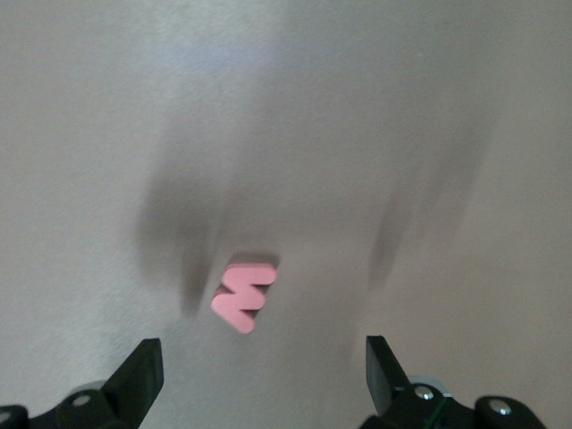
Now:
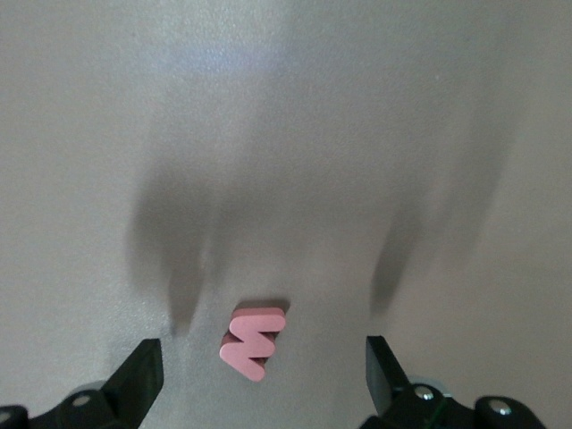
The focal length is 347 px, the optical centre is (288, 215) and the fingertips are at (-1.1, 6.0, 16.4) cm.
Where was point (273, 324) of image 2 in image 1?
[265, 278]
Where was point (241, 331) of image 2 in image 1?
[234, 282]
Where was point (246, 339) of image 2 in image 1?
[238, 291]
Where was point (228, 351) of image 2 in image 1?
[220, 302]
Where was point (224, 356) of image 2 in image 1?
[216, 307]
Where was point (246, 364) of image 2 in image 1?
[236, 315]
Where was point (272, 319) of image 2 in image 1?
[263, 272]
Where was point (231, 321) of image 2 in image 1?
[225, 272]
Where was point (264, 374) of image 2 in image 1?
[254, 326]
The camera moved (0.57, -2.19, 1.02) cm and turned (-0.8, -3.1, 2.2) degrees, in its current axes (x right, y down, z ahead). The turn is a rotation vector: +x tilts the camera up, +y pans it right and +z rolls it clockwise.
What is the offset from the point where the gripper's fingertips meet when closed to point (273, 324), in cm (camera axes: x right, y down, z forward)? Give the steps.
Same point in image 1: (265, 278)
Lens distortion: small
With the camera's turn undone = (265, 278) rotated by (0.8, 3.1, -2.2) degrees = (286, 273)
Parallax in y = 273 − 324 = -51 px
Pixels from centre = 273 − 215 = 58 px
Depth = (focal length × move down − pixels from centre × move ahead) ÷ parallax = (347 × (-2.19) − 58 × 1.02) ÷ (-51) = (-759.93 − 59.16) ÷ (-51) = -819.09 ÷ (-51) = 16.1 cm
Right of the camera = (x − centre x) × depth ÷ focal length = (273 − 288) × 16.1 ÷ 347 = -0.7 cm
Down from the camera = (y − centre y) × depth ÷ focal length = (324 − 215) × 16.1 ÷ 347 = 5.1 cm
From the fingertips = (right, down, depth) − fingertips = (-0.7, 5.1, 16.1) − (-1.1, 6.0, 16.4) = (0.4, -0.9, -0.3) cm
Between the fingers? yes
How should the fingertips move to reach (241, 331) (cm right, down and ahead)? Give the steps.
Same point in image 1: (234, 282)
Lens distortion: small
With the camera's turn undone = (234, 282) rotated by (0.8, 3.1, -2.2) degrees = (256, 278)
Parallax in y = 278 − 331 = -53 px
Pixels from centre = 278 − 215 = 63 px
Depth = (focal length × move down − pixels from centre × move ahead) ÷ parallax = (347 × (-2.19) − 63 × 1.02) ÷ (-53) = (-759.93 − 64.26) ÷ (-53) = -824.19 ÷ (-53) = 15.6 cm
Right of the camera = (x − centre x) × depth ÷ focal length = (241 − 288) × 15.6 ÷ 347 = -2.1 cm
Down from the camera = (y − centre y) × depth ÷ focal length = (331 − 215) × 15.6 ÷ 347 = 5.2 cm
From the fingertips = (right, down, depth) − fingertips = (-2.1, 5.2, 15.6) − (-1.1, 6.0, 16.4) = (-1.0, -0.8, -0.8) cm
Between the fingers? yes
